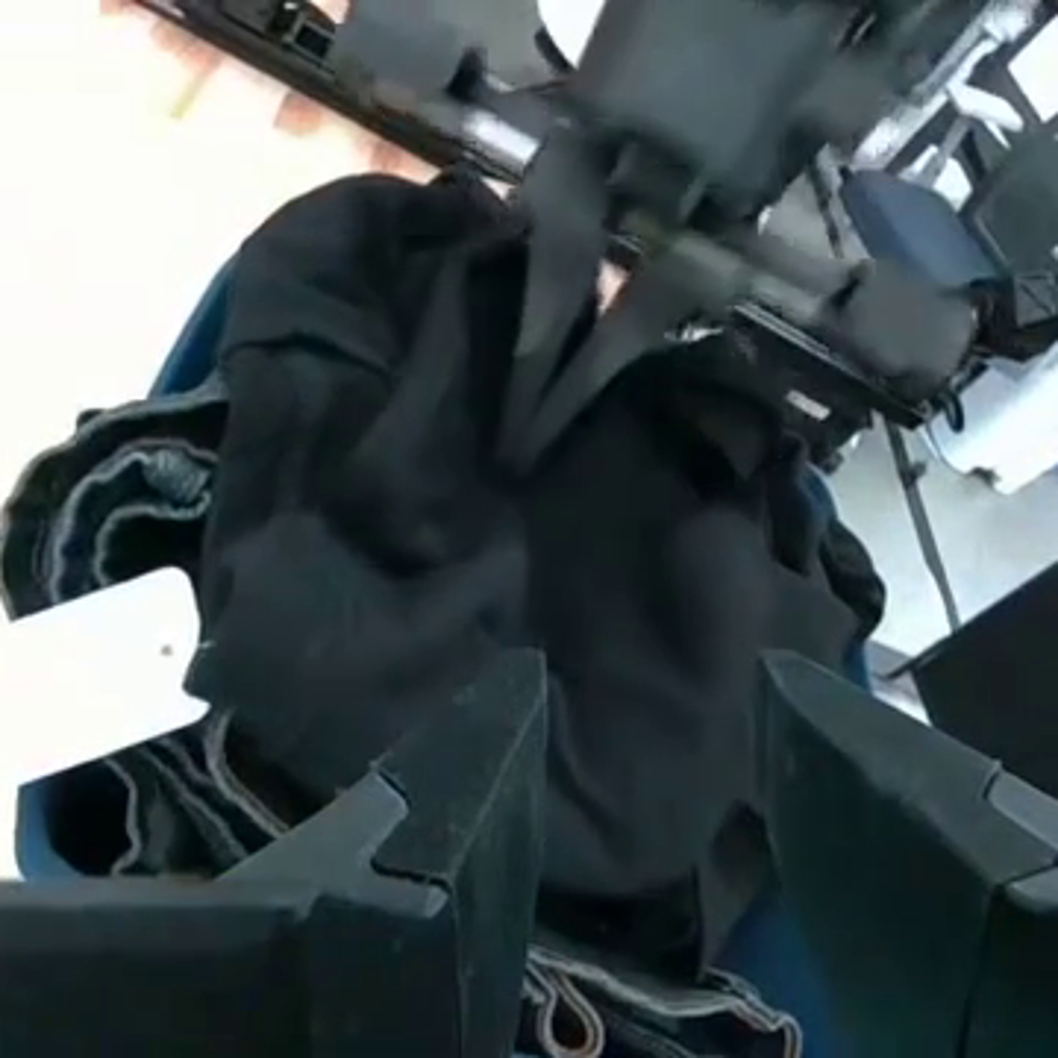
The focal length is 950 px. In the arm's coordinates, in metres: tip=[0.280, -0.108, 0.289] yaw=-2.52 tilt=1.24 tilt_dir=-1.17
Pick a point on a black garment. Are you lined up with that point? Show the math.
Black garment: at (595, 583)
Where the gripper would land if lowered vertically: below the picture
Error right in the picture ~ 0.058 m
Error up in the picture ~ 0.123 m
Picture right, in the arm's axes = (cos(yaw), sin(yaw)) = (cos(-2.52), sin(-2.52)) = (-0.813, -0.582)
Picture up, in the arm's axes = (-sin(yaw), cos(yaw)) = (0.582, -0.813)
Move = error right * picture right + error up * picture up = 0.058 * (-0.813, -0.582) + 0.123 * (0.582, -0.813) = (0.024, -0.134) m
Target = tip + move = (0.280, -0.108) + (0.024, -0.134) = (0.304, -0.242) m
Distance to move = sqrt(0.024**2 + (-0.134)**2) = 0.136 m
Lined up (within 0.02 m)? 0.136 >= 0.02, so no
